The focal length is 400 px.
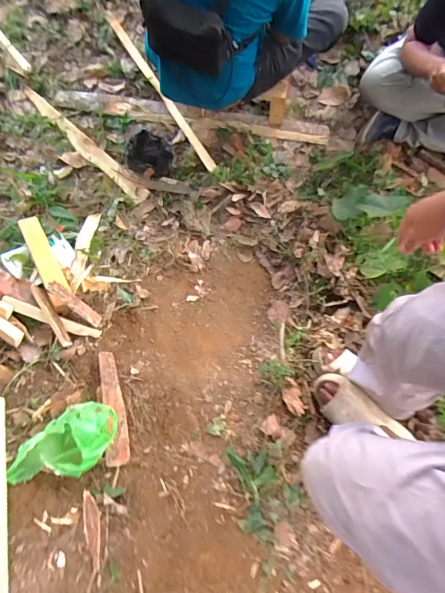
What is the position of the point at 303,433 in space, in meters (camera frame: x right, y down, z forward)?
(0.207, 0.350, 1.011)

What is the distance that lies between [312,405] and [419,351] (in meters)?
0.473

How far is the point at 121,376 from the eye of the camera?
3.388 feet

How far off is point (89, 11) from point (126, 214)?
987 millimetres

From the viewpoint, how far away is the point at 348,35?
158.1 cm

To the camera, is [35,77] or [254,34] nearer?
[254,34]

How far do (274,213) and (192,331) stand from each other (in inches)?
20.65

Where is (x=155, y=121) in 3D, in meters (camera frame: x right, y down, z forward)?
(-0.259, -0.677, 1.535)

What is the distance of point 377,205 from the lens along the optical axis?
123.2cm

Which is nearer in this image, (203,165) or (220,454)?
(220,454)

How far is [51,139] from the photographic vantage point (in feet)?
4.866

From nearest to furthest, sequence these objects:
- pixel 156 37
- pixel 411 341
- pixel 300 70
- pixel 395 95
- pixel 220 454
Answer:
pixel 411 341 → pixel 220 454 → pixel 156 37 → pixel 395 95 → pixel 300 70

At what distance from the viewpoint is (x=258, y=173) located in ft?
4.594

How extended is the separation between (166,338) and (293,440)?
433 millimetres

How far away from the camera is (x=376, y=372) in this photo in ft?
2.948

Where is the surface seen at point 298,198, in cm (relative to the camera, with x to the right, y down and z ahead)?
(26.7, -34.5, 139.8)

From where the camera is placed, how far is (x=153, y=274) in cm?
125.4

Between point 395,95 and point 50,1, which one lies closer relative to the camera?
point 395,95

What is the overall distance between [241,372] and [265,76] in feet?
3.218

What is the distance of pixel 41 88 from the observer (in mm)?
1580

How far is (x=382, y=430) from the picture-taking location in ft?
3.157

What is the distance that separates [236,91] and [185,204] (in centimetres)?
39.4

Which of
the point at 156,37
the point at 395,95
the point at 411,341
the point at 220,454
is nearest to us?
the point at 411,341
